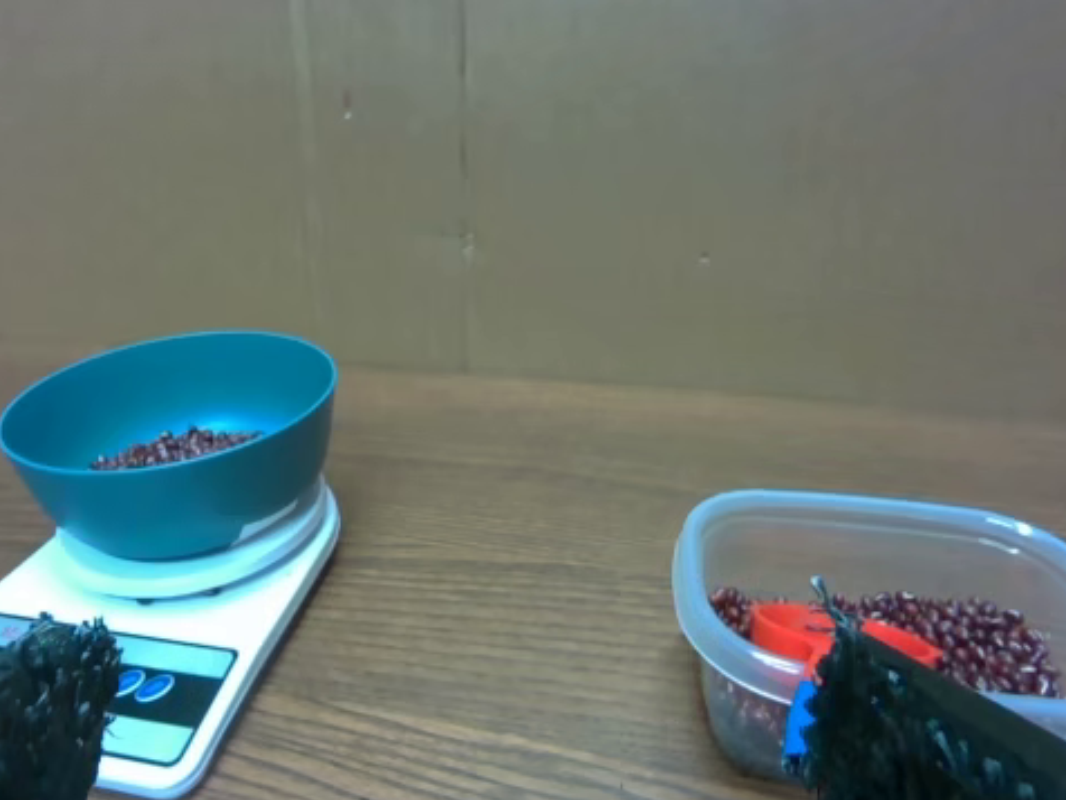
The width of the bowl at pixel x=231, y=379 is 0.138 m.
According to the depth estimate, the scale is 0.341 m from the camera.
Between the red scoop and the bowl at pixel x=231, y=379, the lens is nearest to the red scoop.
